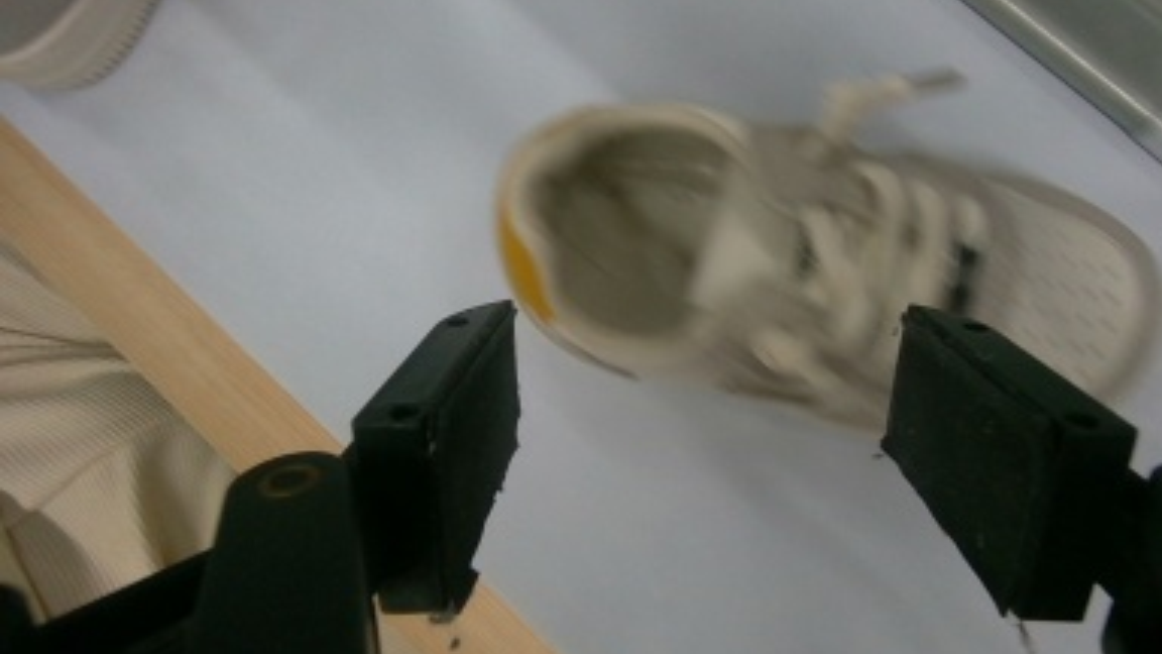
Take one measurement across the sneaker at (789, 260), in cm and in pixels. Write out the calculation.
Physical span: about 14.2 cm
Edges: (517, 288), (1125, 227)
Span in the image = sqrt((1125 - 517)^2 + (288 - 227)^2) = 611 px
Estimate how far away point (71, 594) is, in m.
0.256
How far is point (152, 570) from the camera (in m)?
0.263
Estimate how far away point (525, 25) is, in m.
0.199
